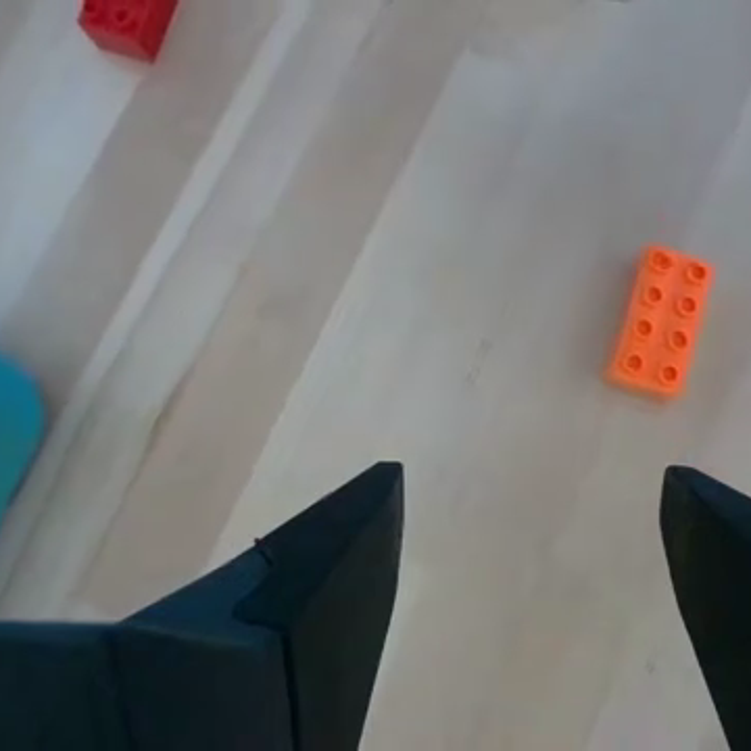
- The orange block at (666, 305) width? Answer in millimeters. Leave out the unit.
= 32
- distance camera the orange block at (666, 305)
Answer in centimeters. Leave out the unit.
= 30.5
